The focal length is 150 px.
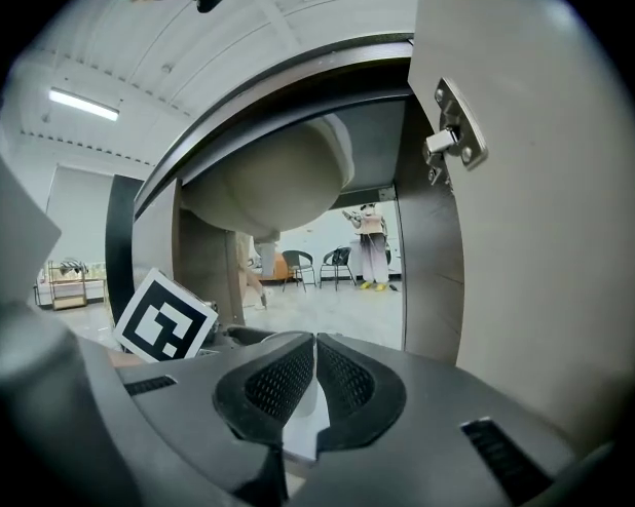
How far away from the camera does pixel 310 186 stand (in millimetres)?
325

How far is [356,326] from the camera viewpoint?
105.6 cm

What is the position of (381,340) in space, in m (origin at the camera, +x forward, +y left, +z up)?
(0.823, -0.388, -0.523)

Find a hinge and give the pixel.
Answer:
(455,142)

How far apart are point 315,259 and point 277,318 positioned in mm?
2052

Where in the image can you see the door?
[537,248]

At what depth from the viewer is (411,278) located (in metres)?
0.35

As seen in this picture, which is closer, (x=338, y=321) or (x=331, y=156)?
(x=331, y=156)

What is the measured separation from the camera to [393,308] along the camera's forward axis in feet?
4.28

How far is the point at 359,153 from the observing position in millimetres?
315

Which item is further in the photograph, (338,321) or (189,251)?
(338,321)

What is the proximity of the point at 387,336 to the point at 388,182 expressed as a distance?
88.0 centimetres

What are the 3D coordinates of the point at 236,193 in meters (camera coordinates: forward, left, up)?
(0.280, 0.161, 0.121)

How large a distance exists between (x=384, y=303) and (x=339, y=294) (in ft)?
2.36

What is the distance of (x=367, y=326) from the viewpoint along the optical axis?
103.2cm

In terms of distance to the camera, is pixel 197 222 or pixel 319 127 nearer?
pixel 319 127

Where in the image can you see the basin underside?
(269, 187)

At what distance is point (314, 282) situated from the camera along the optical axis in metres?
3.05

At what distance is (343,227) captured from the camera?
3.20 metres

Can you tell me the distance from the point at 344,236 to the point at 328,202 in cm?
285.1
